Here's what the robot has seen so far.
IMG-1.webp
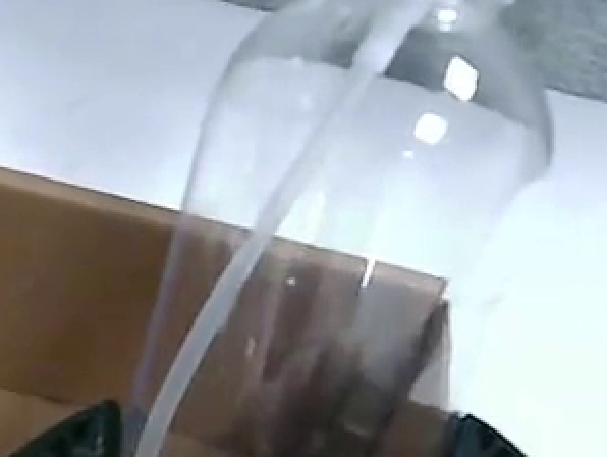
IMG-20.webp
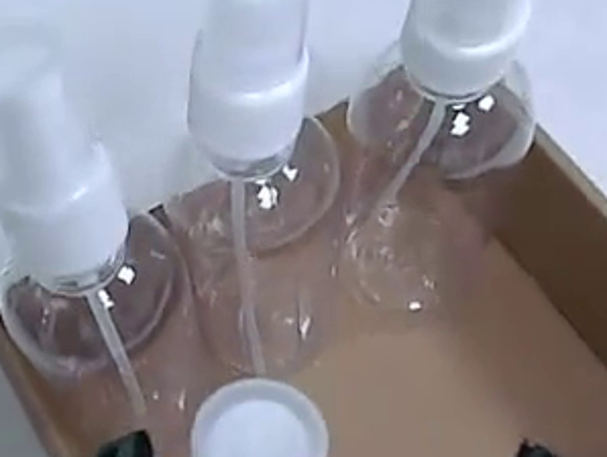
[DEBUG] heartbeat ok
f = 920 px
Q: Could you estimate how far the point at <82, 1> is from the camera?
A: I'd estimate 34.7 cm.
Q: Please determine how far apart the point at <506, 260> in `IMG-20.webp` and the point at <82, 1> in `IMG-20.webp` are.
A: It's about 18.0 cm.
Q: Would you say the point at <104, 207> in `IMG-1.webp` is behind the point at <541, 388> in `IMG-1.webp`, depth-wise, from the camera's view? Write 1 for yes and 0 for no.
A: 0
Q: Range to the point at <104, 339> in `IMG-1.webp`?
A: It's roughly 18.1 cm from the lens.
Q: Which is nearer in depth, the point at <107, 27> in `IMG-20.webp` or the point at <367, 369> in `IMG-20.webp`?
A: The nearer one is the point at <367, 369> in `IMG-20.webp`.
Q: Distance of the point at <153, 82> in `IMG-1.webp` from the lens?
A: About 27.9 cm.
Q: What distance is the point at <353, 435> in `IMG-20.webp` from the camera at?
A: I'd estimate 27.5 cm.
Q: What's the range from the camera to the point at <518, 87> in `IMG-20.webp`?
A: 22.7 cm from the camera.
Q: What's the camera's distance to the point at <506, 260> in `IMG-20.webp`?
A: Roughly 30.6 cm from the viewpoint.
